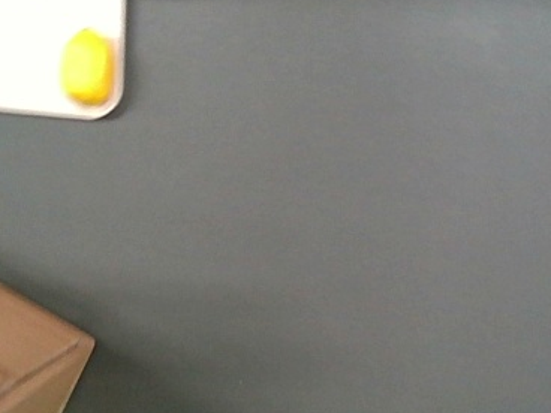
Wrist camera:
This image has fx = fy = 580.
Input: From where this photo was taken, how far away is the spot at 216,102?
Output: 0.655 metres
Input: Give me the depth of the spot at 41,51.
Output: 0.678 metres
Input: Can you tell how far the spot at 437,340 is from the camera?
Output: 0.654 metres
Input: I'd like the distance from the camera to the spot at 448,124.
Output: 0.617 metres
